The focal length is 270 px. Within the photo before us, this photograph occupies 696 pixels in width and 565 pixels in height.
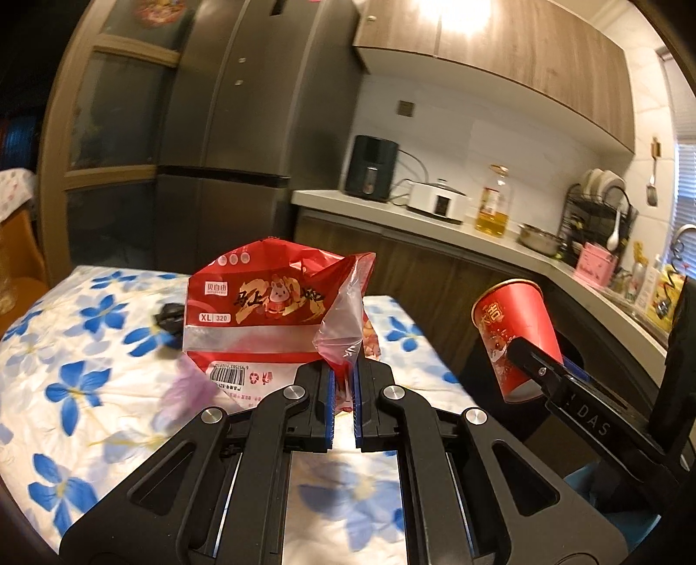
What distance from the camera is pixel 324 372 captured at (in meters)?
0.089

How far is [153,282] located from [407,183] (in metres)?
1.185

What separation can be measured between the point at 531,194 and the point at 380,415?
1572mm

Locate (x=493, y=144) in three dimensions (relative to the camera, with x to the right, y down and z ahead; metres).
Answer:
(0.799, -0.711, 1.140)

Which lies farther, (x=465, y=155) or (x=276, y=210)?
(x=465, y=155)

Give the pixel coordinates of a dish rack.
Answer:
[600, 204]

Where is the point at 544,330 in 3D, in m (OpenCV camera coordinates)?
(0.147, 0.040, 0.152)

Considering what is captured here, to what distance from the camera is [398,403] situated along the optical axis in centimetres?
7.0

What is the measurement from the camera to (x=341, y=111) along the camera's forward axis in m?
1.094

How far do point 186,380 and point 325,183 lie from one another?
110.9cm

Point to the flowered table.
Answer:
(78,383)

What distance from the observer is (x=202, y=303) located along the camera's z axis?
146 mm

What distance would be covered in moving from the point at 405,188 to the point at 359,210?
1.679 ft

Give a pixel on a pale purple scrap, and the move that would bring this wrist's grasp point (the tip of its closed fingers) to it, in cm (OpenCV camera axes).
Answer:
(192,387), offset (-16.8, 8.7, 10.7)

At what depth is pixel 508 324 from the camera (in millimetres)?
168

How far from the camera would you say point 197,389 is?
0.777 ft

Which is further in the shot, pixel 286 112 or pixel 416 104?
pixel 416 104

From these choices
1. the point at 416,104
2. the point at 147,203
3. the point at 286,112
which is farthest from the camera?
the point at 416,104

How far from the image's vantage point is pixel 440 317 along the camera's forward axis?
0.939 meters

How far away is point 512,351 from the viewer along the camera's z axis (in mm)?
144

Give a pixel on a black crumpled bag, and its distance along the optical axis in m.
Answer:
(170, 315), 0.248 m
